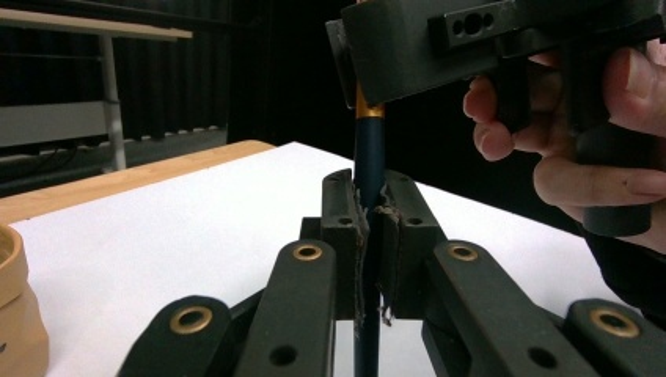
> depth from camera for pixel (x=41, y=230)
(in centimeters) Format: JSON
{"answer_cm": 29.4}
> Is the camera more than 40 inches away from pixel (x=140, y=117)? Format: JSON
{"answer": true}
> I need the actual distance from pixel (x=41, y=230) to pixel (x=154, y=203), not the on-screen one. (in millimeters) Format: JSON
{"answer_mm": 95}
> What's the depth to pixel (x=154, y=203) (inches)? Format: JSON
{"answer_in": 14.3}
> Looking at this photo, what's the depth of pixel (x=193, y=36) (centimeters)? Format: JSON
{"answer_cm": 225.8}
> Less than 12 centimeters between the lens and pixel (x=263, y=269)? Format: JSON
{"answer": false}
